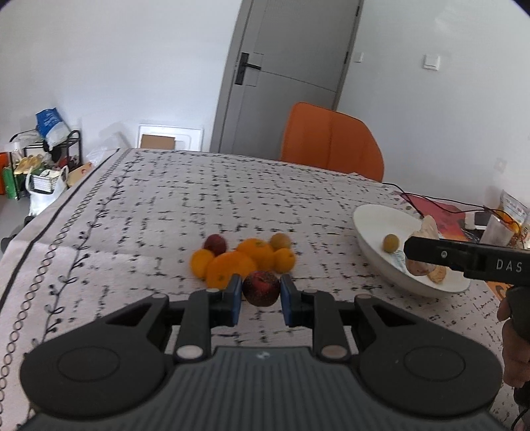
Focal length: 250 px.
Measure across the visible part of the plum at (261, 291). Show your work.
Physical size ≈ 2.1 cm
Endpoints: (261, 271), (261, 306)
Apparent size = 306 - 271 = 35 px
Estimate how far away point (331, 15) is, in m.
1.290
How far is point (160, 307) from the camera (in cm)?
8.2
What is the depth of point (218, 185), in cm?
38.7
